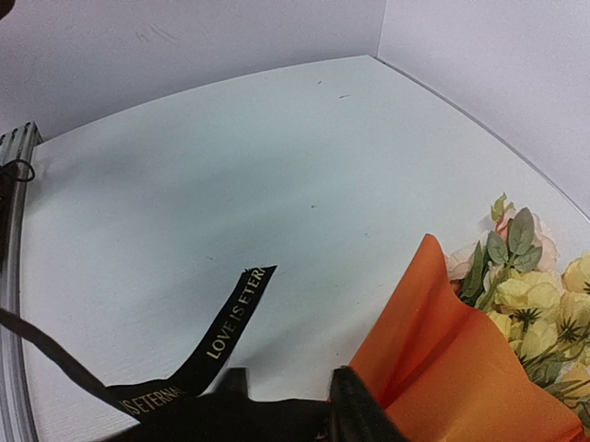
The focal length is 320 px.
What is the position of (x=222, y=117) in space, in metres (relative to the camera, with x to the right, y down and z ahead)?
(-0.096, -0.153, 0.444)

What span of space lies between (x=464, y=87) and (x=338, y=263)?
469 mm

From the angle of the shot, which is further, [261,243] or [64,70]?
[64,70]

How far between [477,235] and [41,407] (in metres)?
0.47

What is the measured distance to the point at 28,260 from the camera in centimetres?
27.3

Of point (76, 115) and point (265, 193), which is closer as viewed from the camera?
point (265, 193)

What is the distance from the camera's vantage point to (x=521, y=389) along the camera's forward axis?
0.11 metres

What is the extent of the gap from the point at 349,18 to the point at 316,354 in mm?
652

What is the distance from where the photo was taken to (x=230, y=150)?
39.1 centimetres

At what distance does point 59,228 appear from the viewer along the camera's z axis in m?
0.30

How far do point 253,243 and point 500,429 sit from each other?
9.79 inches

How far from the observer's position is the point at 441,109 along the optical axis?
49.7 cm

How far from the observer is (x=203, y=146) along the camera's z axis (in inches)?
15.59

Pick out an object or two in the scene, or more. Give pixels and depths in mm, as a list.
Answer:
- white bench [230,157]: 382 mm
- ribbon [235,313]: 253 mm
- flowers [539,295]: 174 mm

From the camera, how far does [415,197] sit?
0.35 meters

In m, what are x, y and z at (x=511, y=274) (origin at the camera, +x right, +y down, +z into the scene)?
(0.176, 0.042, 0.207)

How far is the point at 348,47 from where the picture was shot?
63.5 cm

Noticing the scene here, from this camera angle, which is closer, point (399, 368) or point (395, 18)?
point (399, 368)
